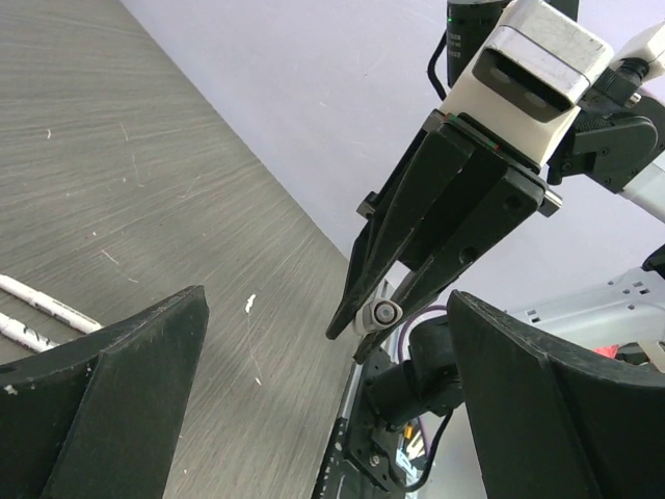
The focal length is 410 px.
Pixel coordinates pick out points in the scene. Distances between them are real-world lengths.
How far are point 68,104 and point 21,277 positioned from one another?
0.223 meters

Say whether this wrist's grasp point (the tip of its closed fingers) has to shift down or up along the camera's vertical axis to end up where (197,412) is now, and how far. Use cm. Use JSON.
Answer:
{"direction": "down", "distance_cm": 10.9}

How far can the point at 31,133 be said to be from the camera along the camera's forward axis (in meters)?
0.355

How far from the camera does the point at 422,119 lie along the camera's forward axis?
0.656 meters

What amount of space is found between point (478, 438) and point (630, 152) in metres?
0.233

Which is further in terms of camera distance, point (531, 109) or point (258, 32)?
point (258, 32)

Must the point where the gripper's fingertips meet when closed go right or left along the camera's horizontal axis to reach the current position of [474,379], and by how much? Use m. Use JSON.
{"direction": "right", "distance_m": 0.045}

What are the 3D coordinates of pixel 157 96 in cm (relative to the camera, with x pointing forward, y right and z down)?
(55.3, -24.0, -21.2)

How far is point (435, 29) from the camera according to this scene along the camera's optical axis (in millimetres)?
606

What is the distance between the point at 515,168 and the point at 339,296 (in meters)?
0.438

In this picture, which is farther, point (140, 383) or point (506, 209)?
point (506, 209)

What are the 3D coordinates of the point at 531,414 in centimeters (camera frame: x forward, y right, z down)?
(8.8, 4.3, 3.6)

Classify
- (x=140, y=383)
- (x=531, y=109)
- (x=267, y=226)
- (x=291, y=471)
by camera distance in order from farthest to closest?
(x=267, y=226)
(x=291, y=471)
(x=531, y=109)
(x=140, y=383)

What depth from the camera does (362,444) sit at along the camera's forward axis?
1.406 feet

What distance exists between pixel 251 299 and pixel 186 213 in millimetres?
121

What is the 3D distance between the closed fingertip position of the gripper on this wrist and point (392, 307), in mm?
66

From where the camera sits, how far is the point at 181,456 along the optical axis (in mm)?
286

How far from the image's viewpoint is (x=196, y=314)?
5.40 inches

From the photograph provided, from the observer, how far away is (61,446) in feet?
0.228

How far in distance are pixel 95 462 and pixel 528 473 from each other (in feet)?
0.298

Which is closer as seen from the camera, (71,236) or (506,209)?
(506,209)

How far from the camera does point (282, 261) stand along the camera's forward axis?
54.5 centimetres

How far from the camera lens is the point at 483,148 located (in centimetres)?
19.2

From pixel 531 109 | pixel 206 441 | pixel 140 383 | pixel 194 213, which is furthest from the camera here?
pixel 194 213

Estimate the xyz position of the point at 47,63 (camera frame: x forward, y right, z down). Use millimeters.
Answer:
(424, -301, -197)

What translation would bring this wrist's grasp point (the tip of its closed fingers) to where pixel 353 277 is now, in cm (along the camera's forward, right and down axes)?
(9.6, 1.5, -0.1)

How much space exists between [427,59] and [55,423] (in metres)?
0.671
